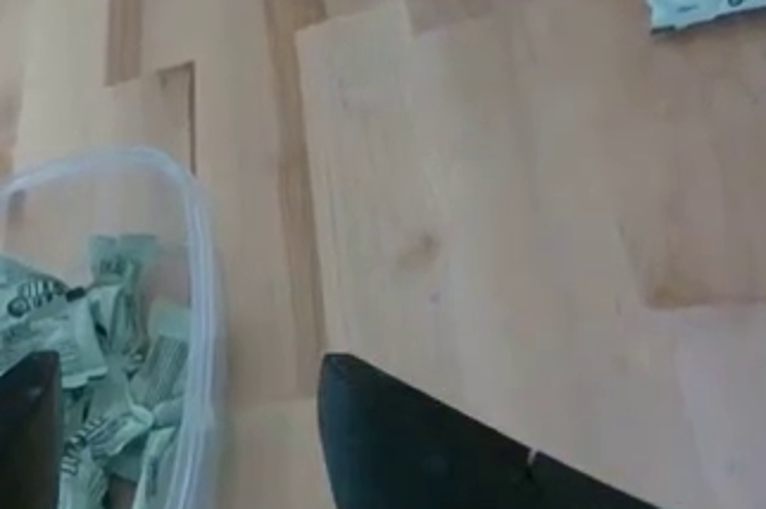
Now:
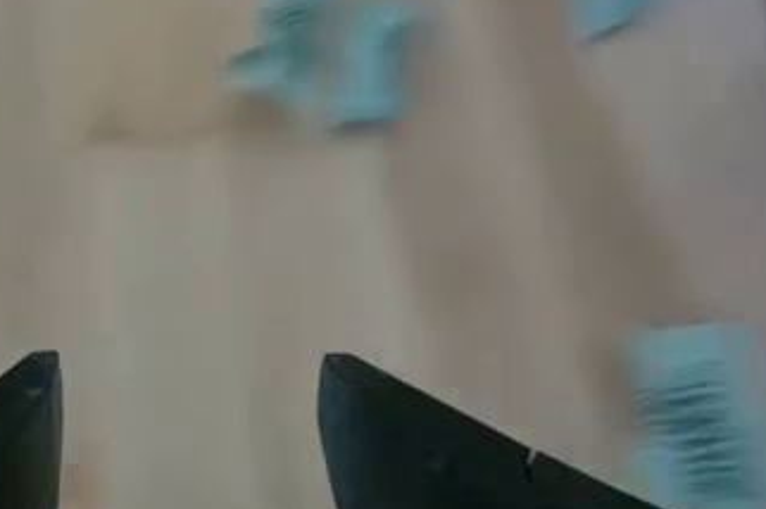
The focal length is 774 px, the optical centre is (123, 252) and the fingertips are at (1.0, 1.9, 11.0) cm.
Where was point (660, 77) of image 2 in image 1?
out of view
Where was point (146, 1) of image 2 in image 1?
[681, 130]
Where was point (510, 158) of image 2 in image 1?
out of view
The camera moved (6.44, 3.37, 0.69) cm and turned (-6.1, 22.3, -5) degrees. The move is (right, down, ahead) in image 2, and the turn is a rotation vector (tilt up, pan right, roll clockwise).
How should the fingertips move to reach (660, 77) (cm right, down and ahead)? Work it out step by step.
Match in image 1: out of view, so can't triangulate
Estimated depth ~ 23.9 cm
Right of the camera ~ 16.8 cm
Down from the camera ~ -5.5 cm
Offset = (right, down, depth) - fingertips = (16.8, -5.5, 23.9) - (1.0, 1.9, 11.0) = (15.8, -7.4, 12.9) cm
Between the fingers? no
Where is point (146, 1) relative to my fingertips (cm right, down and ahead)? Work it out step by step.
Match in image 1: (681, 130)
Lens distortion: small
Without the rotation = (681, 130) rotated by (6.1, -22.3, 5) degrees = (324, 101)
Shift in x = 324 - 146 = 178 px
Pixels from centre = 324 - 123 = 201 px
Depth = (focal length * move right - pixels from centre * move ahead) / shift = (774 * 6.44 - 201 * 0.69) / 178 = (4984.56 - 138.69) / 178 = 4845.87 / 178 = 27.2 cm
Right of the camera = (x - centre x) * depth / focal length = (146 - 123) * 27.2 / 774 = 0.8 cm
Down from the camera = (y - centre y) * depth / focal length = (1 - 252) * 27.2 / 774 = -8.8 cm
Offset = (right, down, depth) - fingertips = (0.8, -8.8, 27.2) - (1.0, 1.9, 11.0) = (-0.2, -10.7, 16.2) cm
Between the fingers? no
